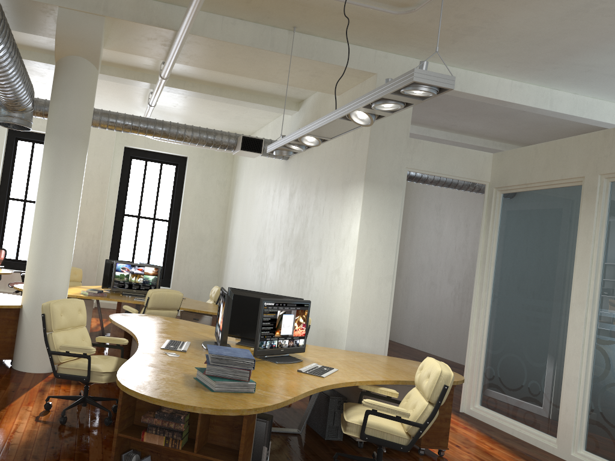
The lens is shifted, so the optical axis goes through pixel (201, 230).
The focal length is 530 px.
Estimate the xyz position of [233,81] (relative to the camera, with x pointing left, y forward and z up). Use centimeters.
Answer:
(-53, 864, 242)

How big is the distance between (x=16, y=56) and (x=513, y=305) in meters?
6.57

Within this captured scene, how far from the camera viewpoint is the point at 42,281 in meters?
6.14

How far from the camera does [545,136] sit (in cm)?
941

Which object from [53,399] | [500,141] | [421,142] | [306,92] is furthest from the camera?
[500,141]

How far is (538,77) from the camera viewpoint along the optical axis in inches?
272

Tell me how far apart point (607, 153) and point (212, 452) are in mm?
5064

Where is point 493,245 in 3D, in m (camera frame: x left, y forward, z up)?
(-3.77, 6.86, -0.20)

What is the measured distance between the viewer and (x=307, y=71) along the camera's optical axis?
6.93 m

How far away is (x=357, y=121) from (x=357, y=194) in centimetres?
249

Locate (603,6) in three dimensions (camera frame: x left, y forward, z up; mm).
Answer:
(-3831, 5073, 2137)

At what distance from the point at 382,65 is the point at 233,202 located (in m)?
6.50

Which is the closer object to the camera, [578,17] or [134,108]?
[578,17]

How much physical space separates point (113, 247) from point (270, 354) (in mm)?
8784

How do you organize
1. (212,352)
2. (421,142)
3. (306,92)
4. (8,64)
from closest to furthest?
(212,352), (8,64), (421,142), (306,92)

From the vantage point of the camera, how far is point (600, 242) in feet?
17.8

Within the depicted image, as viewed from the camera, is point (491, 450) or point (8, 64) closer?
point (491, 450)

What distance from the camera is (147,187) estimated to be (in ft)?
68.7

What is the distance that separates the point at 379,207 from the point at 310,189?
5.79 ft

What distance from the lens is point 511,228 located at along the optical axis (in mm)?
6645

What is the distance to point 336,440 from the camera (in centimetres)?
508

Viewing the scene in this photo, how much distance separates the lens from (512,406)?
626 centimetres

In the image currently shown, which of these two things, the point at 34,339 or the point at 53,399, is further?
the point at 34,339
